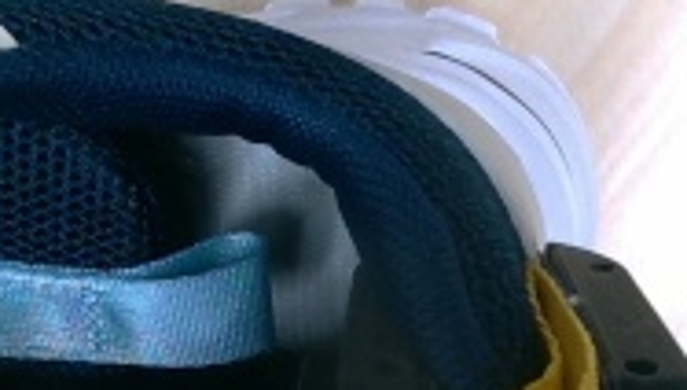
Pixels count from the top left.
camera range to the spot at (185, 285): 10.4 centimeters.
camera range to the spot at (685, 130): 19.3 centimeters.
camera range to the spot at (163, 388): 12.1 centimeters.
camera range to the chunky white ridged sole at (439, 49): 16.0 centimeters.
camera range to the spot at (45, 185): 9.7 centimeters.
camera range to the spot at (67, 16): 8.9 centimeters.
